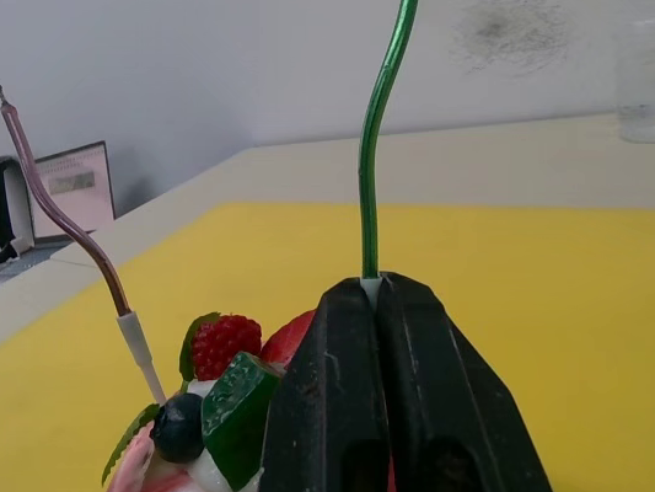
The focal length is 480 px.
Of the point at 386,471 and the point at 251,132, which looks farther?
the point at 251,132

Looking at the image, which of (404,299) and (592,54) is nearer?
(404,299)

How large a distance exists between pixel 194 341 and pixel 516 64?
21.22 inches

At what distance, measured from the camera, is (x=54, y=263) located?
0.57 metres

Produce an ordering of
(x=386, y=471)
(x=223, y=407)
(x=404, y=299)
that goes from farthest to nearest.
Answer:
(x=223, y=407), (x=404, y=299), (x=386, y=471)

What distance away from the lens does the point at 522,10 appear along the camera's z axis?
511mm

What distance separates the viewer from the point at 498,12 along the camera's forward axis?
0.53 m

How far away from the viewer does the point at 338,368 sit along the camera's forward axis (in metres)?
0.07

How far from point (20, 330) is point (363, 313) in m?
0.46

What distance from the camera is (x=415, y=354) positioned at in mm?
68

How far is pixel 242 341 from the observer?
124mm

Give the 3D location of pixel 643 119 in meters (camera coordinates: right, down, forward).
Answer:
(0.276, -0.110, 0.409)

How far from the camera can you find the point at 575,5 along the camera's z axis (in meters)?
0.48

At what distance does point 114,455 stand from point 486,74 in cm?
57.1

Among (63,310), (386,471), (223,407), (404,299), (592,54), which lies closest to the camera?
(386,471)

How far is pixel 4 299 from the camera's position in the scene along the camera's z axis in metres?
0.51

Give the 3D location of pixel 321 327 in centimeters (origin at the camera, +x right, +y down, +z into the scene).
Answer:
(-0.1, 1.3, 7.8)

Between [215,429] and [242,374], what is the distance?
1.3cm

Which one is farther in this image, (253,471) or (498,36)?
(498,36)

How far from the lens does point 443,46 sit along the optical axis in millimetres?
579

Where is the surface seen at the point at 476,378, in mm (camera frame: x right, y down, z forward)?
(21, 19, 68)

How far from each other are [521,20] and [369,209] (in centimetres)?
52.7

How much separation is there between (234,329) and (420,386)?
0.235 ft
